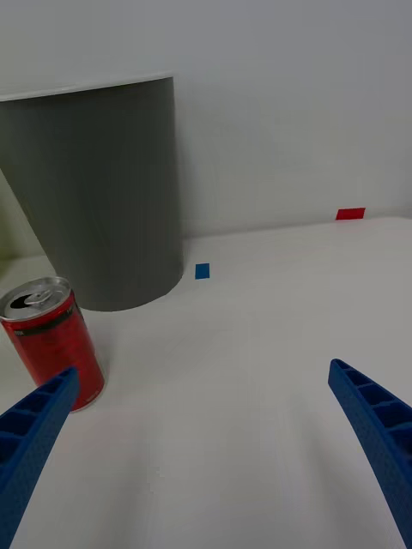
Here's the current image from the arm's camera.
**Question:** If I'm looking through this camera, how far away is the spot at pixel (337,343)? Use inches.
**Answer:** about 12.4 in

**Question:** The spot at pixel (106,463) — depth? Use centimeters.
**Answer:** about 24.0 cm

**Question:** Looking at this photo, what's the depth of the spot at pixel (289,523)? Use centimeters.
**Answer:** about 19.8 cm

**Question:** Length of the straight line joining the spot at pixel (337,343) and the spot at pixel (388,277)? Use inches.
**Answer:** about 5.4 in

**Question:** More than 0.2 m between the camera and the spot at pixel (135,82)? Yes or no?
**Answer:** yes

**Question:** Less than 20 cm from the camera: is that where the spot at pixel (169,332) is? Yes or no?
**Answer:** no

